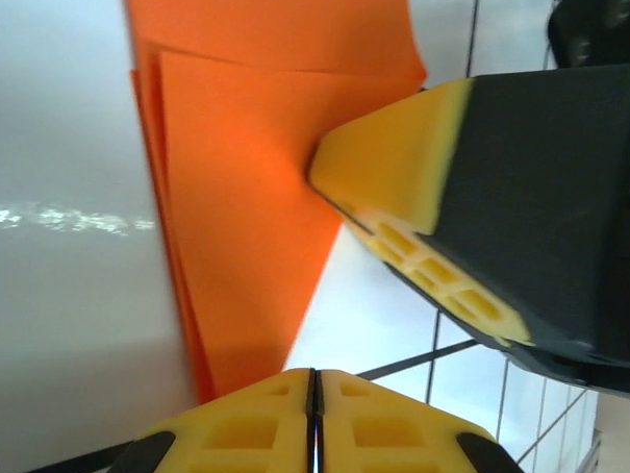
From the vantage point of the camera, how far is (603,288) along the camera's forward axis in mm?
77

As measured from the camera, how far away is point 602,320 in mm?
78

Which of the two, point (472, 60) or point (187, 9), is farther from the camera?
point (472, 60)

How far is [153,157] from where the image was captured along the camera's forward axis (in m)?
0.078

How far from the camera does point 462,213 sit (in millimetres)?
79

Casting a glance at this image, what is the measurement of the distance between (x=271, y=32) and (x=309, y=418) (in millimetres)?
84

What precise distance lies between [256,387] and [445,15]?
0.146m

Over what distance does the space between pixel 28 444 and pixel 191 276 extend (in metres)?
0.039

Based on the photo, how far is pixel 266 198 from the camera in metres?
0.100

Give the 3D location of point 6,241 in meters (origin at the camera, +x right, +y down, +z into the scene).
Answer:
(-0.048, 0.001, 0.063)

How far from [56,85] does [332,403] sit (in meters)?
0.071

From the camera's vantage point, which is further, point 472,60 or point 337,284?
point 472,60

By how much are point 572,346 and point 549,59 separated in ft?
0.756

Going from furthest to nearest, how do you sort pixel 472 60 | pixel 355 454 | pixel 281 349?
pixel 472 60
pixel 281 349
pixel 355 454

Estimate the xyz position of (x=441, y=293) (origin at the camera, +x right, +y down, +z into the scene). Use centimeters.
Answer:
(3.2, 1.5, 10.6)

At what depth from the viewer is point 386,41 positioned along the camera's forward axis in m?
0.128

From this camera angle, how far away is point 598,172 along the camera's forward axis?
0.256 feet

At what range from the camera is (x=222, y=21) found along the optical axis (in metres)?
0.087

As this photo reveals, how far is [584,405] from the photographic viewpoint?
470mm

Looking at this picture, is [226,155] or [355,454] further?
[226,155]

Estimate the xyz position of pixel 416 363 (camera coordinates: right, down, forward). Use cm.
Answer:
(4.0, 5.0, 16.4)

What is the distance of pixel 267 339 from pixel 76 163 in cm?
5.9

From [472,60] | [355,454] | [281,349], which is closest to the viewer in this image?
[355,454]
